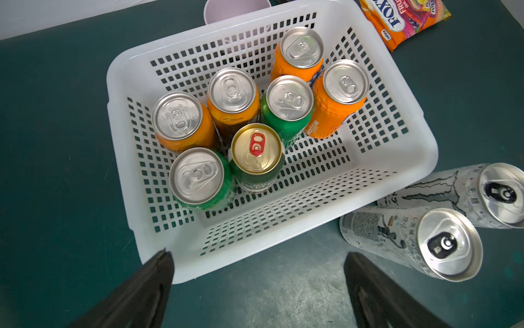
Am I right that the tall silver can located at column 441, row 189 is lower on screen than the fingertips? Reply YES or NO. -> NO
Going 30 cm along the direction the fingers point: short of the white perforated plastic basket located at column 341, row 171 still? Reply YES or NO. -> NO
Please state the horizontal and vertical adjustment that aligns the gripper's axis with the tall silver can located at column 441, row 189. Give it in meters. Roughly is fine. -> 0.19 m to the right, 0.03 m down
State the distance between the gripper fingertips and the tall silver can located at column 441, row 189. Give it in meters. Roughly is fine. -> ~0.22 m
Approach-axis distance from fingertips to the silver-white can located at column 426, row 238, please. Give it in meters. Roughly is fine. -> ~0.05 m
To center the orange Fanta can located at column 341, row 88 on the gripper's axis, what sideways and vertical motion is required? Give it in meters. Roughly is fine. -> 0.09 m to the right, 0.06 m up
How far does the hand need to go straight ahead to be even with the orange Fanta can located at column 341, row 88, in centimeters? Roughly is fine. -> ~16 cm
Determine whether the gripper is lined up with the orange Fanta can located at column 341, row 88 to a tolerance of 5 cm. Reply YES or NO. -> NO
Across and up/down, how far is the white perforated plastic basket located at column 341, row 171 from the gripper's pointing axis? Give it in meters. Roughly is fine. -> 0.14 m to the right, 0.07 m down
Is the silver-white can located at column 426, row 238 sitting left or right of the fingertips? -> right
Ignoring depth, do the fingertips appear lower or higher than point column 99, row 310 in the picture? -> higher
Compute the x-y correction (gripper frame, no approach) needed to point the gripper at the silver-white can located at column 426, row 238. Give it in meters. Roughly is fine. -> 0.14 m to the right, 0.04 m down
